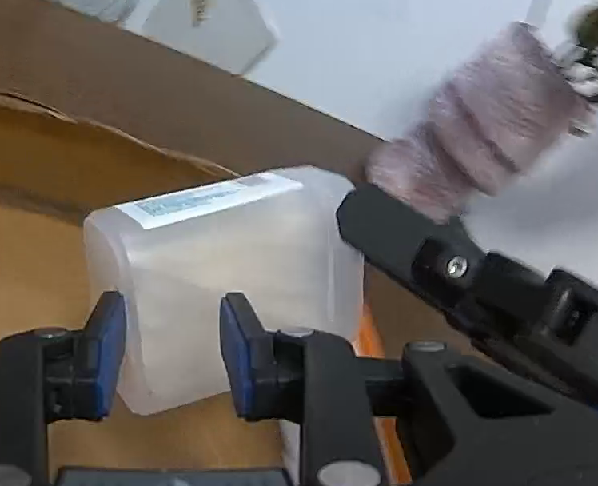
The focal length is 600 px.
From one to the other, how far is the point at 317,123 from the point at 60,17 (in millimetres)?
313

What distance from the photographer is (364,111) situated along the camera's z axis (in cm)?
99.3

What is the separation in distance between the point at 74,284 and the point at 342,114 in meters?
0.788

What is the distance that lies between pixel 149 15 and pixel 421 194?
3.688 ft

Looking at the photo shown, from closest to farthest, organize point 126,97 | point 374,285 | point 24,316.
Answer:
point 24,316, point 126,97, point 374,285

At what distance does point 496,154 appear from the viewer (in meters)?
0.579

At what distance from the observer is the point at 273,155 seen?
1.746ft

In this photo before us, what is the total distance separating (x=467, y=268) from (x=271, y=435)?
9.38 inches

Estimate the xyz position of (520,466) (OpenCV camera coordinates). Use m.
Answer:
(0.028, 0.028, 0.066)

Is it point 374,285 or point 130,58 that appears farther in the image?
point 374,285

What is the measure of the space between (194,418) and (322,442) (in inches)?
9.86

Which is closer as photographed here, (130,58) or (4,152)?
(4,152)

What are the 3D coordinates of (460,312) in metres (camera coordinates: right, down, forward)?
(0.039, 0.017, 0.139)

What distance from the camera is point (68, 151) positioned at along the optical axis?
0.277 metres

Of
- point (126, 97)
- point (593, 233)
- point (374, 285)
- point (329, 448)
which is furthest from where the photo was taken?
point (593, 233)

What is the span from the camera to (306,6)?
1.106 metres

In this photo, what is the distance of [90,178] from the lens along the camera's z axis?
0.975 ft

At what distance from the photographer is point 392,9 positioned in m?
0.975

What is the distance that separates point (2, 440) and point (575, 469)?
0.232ft

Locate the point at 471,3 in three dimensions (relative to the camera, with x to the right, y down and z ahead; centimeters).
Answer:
(28.8, -36.5, 87.2)

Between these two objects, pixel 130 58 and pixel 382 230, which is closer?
pixel 382 230

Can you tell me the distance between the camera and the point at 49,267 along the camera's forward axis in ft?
0.945

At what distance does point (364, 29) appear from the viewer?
1.011m
